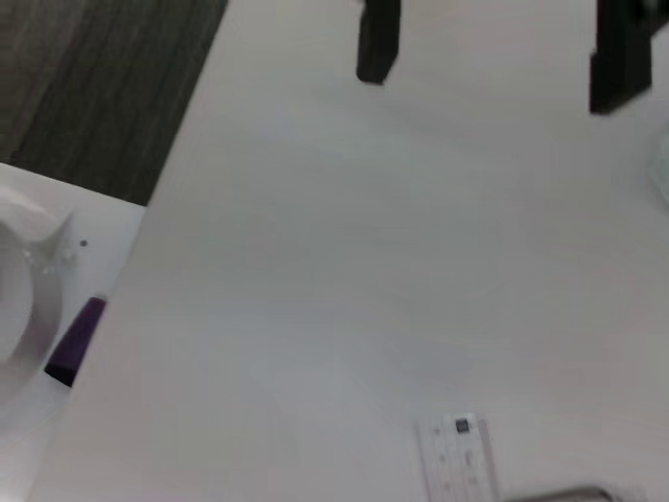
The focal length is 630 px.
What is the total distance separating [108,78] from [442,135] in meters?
0.963

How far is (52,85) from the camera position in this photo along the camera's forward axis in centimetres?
110.3

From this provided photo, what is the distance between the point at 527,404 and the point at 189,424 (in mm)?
141

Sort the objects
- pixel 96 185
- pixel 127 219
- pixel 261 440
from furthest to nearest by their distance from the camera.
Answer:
1. pixel 96 185
2. pixel 127 219
3. pixel 261 440

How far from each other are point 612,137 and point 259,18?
0.185 meters

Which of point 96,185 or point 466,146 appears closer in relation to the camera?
point 466,146

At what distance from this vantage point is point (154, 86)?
1132mm

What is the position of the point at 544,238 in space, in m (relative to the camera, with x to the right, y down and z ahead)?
(0.094, -0.006, 0.295)

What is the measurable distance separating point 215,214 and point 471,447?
149 mm

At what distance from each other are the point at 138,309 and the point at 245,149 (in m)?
0.087

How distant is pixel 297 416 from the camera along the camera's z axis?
260mm

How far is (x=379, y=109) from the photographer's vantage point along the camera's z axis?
0.309m

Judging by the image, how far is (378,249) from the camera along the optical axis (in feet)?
0.939

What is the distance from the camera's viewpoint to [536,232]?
296 millimetres

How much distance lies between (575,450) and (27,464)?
605 millimetres

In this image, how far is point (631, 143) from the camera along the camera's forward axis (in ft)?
1.033

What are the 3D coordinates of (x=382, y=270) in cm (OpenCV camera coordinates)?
(1.8, 0.8, 28.3)

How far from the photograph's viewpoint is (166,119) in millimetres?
1123

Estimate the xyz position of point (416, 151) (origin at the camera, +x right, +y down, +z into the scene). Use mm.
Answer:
(36, -49, 304)

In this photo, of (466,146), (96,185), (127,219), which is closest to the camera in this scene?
(466,146)

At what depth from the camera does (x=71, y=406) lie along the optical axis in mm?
255

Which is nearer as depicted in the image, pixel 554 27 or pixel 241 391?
pixel 241 391

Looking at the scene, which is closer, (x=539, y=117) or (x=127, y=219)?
(x=539, y=117)
